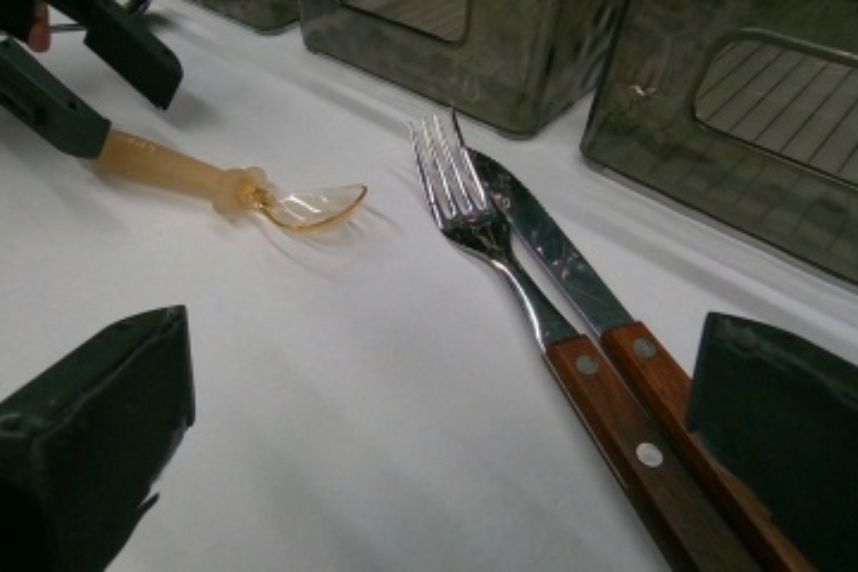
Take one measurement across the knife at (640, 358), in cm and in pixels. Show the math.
Physical span ≈ 1.4 cm
Edge pixels: (623, 371), (662, 343)
Apparent span = √((662 − 623)² + (371 − 343)²) = 48 px
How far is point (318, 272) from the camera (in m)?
0.177
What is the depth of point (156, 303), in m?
0.171
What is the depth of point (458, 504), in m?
0.125
